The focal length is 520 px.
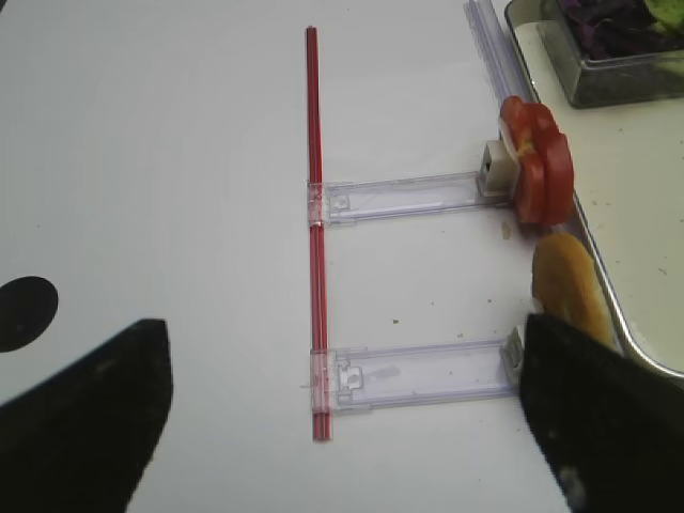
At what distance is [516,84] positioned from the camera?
0.459 metres

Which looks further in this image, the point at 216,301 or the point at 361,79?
the point at 361,79

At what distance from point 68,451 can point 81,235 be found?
39.3 centimetres

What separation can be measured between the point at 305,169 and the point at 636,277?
0.254 meters

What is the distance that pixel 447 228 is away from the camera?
38.8 cm

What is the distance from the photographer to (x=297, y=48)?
0.519 m

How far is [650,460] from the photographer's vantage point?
0.063m

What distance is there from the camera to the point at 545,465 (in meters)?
0.095

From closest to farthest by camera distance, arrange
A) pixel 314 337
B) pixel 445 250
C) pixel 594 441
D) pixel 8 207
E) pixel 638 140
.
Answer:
pixel 594 441 → pixel 314 337 → pixel 445 250 → pixel 638 140 → pixel 8 207

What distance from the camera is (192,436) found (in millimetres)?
324

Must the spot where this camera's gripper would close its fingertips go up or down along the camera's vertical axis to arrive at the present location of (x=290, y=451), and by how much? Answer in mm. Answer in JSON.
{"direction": "down", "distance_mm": 103}

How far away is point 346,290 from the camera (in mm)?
368

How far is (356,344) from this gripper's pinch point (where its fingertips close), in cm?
22.9

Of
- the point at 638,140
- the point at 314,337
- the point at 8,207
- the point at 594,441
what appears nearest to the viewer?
the point at 594,441

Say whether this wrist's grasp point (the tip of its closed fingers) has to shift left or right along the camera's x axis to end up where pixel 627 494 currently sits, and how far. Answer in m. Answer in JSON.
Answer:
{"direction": "right", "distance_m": 0.036}

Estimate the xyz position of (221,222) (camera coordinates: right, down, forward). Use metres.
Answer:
(-0.095, -0.007, 0.411)

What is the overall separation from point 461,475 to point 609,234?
195 mm

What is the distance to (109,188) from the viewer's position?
0.443 meters

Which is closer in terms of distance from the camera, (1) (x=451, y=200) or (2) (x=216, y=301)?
(2) (x=216, y=301)

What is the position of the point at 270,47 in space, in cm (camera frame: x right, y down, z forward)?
(-7.2, -18.4, 52.5)

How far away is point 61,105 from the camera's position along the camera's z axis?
509 millimetres

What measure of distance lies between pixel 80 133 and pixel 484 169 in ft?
1.187

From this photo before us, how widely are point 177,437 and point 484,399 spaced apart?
25.0 centimetres

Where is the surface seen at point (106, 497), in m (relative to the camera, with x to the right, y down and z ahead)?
(-0.035, 0.039, 0.078)

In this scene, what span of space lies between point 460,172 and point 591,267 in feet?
0.565

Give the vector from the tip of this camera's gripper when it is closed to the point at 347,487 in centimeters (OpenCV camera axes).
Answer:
(0.2, 11.7, 17.8)
